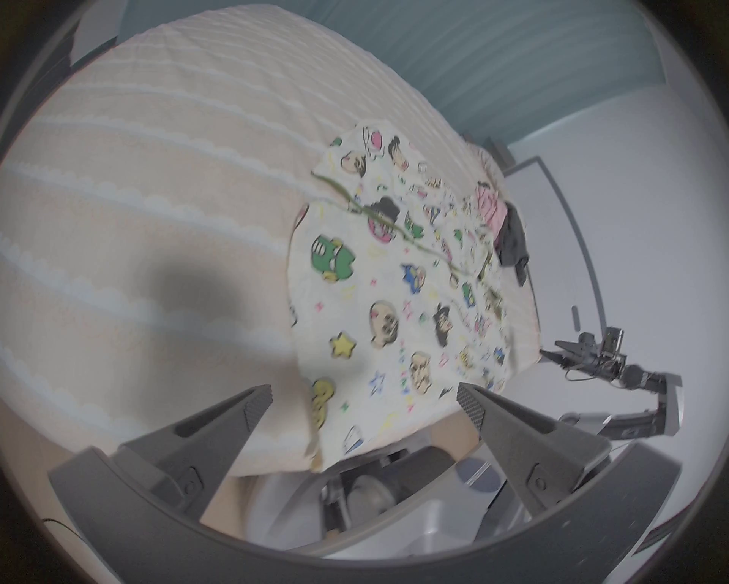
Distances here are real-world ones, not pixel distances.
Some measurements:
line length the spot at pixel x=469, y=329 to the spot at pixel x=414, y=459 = 259 millimetres
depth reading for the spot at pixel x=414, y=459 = 285 millimetres
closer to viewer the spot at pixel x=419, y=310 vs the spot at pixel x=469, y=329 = the spot at pixel x=419, y=310
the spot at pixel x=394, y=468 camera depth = 264 millimetres
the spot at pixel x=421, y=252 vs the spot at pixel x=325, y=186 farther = the spot at pixel x=421, y=252
